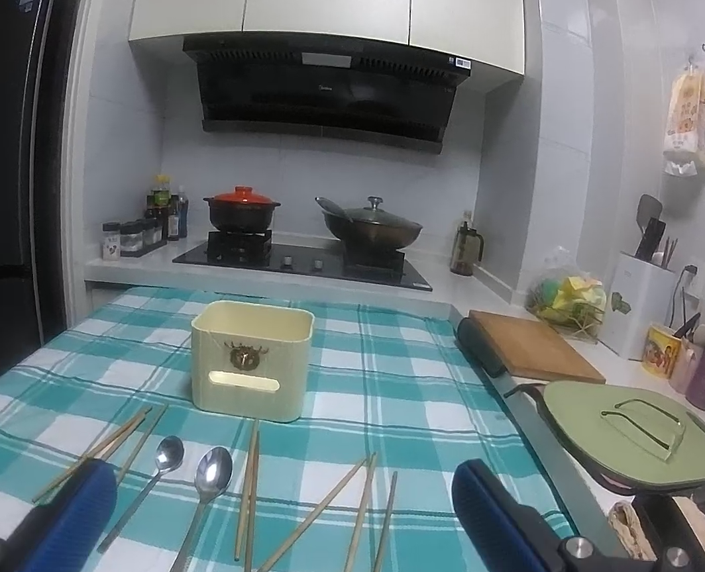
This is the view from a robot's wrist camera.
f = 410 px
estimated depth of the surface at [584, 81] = 100 centimeters.
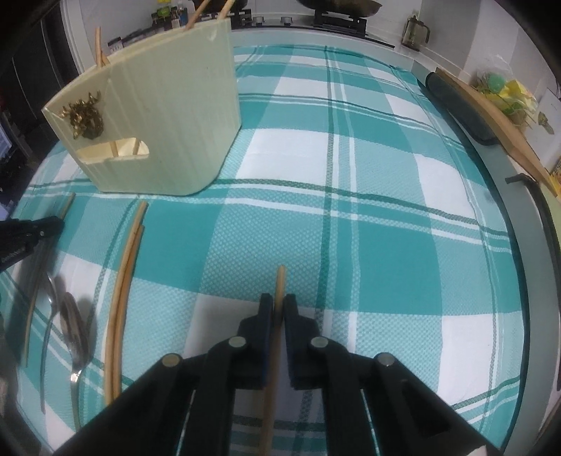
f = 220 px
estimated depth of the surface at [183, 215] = 16 centimeters.
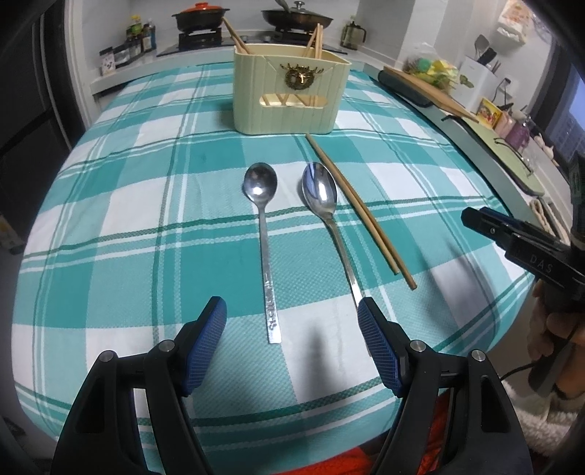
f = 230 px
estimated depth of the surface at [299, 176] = 26 centimeters.
